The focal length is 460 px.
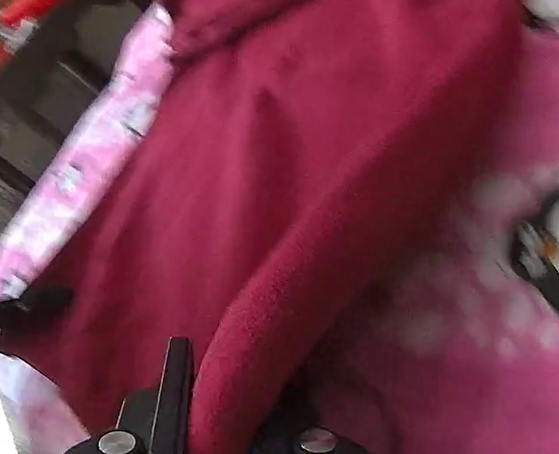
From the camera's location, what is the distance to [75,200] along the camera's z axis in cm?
43.4

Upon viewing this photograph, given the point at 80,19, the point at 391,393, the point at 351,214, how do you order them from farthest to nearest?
the point at 80,19, the point at 391,393, the point at 351,214

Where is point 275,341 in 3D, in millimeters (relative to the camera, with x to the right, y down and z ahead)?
(-1, 23, 94)

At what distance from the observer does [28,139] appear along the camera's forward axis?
205.4 centimetres

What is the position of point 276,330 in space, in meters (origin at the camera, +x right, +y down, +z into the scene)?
(0.000, 0.021, 0.095)

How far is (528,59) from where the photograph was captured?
0.519 ft

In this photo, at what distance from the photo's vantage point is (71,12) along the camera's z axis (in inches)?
64.99

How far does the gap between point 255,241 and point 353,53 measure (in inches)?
4.63

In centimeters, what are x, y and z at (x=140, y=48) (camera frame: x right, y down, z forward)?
(-19.3, -25.9, 61.3)

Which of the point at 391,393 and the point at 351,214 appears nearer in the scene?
the point at 351,214

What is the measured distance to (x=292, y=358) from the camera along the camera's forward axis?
0.314ft

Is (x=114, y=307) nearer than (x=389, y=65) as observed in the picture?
No

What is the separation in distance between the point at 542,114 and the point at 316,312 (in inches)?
4.34

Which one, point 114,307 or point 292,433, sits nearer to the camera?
point 292,433

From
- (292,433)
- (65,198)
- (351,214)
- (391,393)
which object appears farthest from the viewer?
(65,198)

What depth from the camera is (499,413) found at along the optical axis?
110 mm

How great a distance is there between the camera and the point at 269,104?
0.830 ft

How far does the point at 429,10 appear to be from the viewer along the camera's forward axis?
200mm

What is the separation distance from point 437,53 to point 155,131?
262mm

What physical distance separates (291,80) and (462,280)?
16.6 centimetres

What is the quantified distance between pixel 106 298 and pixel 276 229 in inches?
4.96

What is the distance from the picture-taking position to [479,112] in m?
0.14

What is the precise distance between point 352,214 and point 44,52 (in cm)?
186.2
